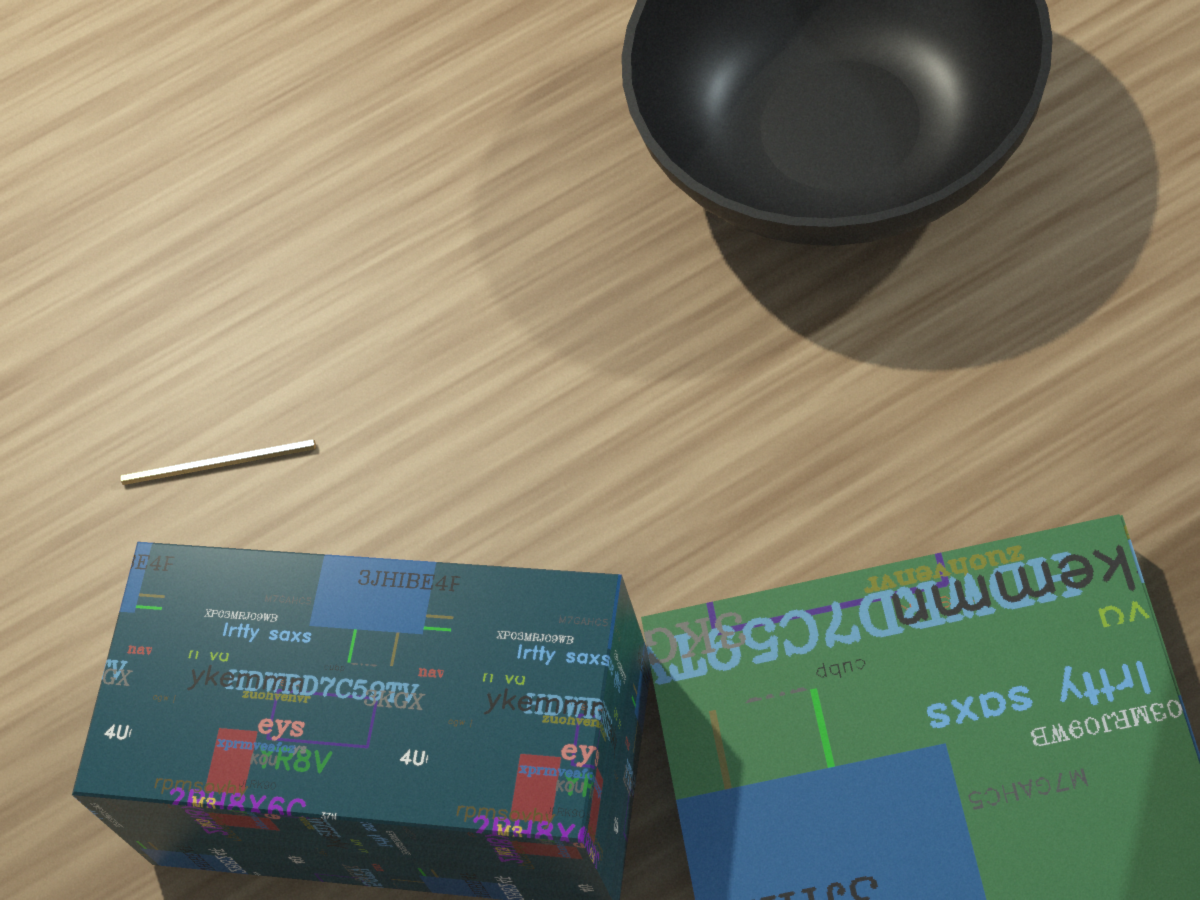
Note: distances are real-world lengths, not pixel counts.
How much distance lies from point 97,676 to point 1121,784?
303 mm

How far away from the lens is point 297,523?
65.5cm

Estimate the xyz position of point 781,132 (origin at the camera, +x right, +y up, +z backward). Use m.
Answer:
(0.060, 0.104, -0.691)

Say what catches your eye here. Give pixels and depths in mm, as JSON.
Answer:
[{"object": "box", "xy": [371, 722], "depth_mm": 550}]

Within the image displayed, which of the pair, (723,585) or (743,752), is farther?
(723,585)

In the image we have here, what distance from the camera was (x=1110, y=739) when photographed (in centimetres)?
56.8

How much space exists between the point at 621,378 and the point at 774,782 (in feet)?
0.485

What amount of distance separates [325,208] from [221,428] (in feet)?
0.285

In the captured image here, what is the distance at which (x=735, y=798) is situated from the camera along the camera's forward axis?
576 millimetres

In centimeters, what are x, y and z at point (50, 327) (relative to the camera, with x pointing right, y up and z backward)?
(-18.3, 4.1, -70.4)

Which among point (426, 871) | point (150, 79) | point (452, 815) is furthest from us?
point (150, 79)

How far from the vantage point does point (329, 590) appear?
0.569m

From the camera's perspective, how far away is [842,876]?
1.842 ft

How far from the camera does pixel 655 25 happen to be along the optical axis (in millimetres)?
682

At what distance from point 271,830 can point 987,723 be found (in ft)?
0.640

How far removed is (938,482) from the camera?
24.77 inches

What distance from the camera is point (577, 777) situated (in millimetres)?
534

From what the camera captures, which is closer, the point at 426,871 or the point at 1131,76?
the point at 426,871
